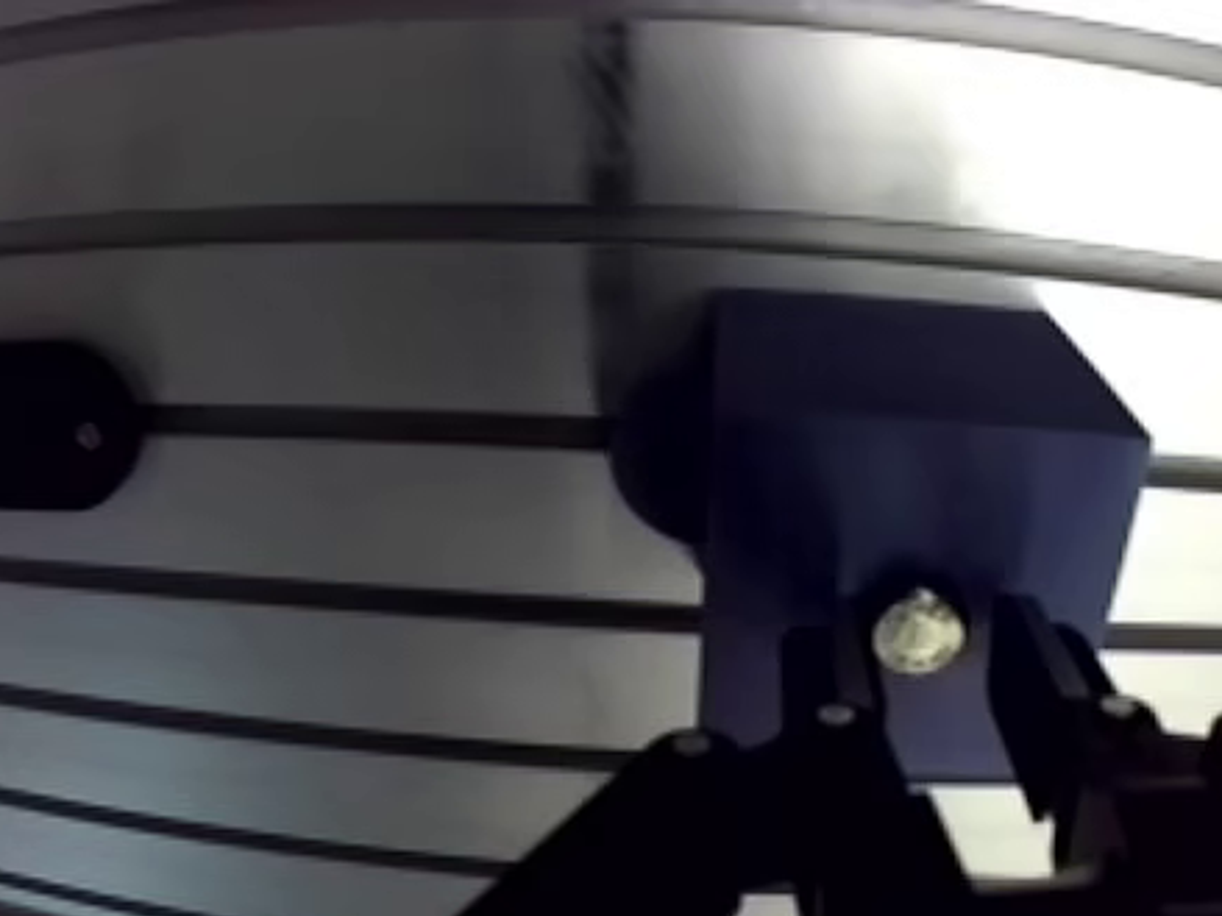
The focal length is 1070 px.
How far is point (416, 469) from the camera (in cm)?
25.1
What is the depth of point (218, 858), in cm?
32.1
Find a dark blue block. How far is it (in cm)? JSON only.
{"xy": [928, 444], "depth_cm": 17.0}
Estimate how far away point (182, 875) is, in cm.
32.7
